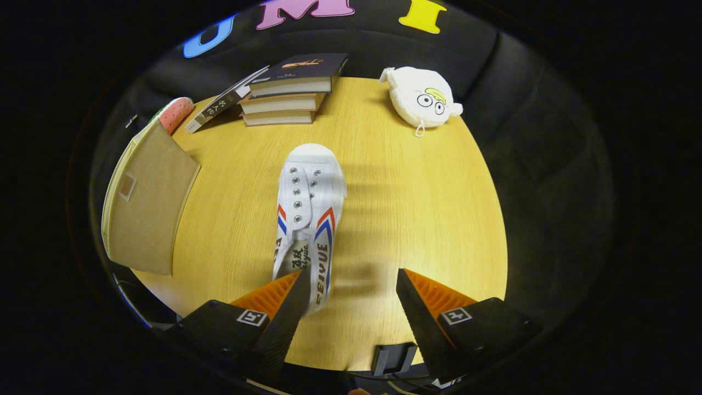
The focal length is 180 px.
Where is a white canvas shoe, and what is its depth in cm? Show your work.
Position in the image: (310, 214)
Endpoints: (277, 223), (335, 233)
Span in pixels = sqrt((335 - 277)**2 + (233 - 223)**2) = 59 px
Actual span ~ 6.9 cm
Depth = focal length * actual span / span in pixels = 180 * 6.9 / 59 = 21.1 cm
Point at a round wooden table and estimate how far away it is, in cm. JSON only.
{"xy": [416, 219], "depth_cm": 26.1}
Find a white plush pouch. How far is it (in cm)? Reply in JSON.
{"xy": [422, 102], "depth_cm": 28.5}
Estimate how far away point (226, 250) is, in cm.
21.4
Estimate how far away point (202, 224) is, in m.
0.226
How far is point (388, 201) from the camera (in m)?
0.270
